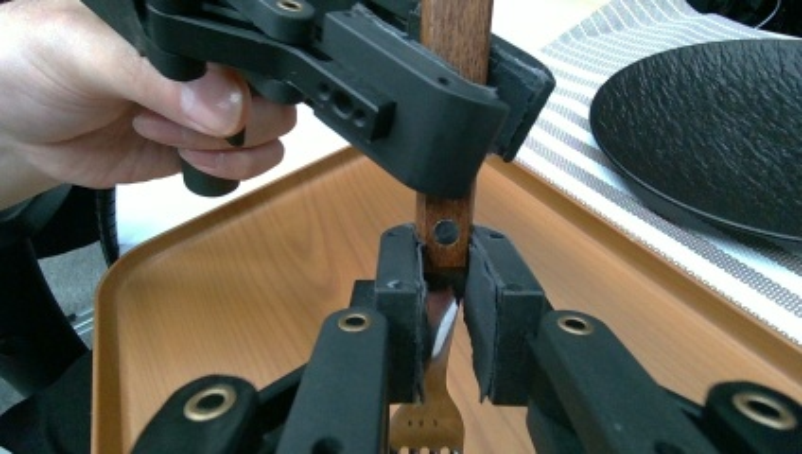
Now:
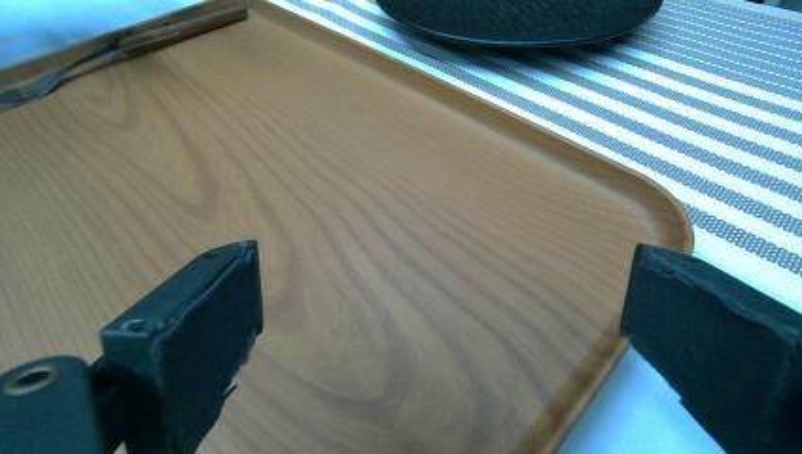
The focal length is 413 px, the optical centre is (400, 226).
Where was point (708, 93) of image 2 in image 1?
out of view
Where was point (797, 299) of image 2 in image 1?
out of view
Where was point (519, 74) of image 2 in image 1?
out of view
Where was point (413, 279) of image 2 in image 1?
out of view
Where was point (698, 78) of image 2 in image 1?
out of view
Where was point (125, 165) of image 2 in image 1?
hidden
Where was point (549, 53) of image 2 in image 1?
out of view
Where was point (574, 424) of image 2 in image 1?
out of view
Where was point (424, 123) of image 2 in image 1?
[683, 348]
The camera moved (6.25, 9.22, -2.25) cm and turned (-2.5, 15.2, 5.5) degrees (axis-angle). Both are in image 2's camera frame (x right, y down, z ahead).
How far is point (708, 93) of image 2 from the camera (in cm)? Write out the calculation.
Same point in image 1: out of view, so can't triangulate
Estimated depth ≈ 24.4 cm
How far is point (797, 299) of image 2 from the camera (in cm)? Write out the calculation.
Same point in image 1: out of view, so can't triangulate
Estimated depth ≈ 15.3 cm
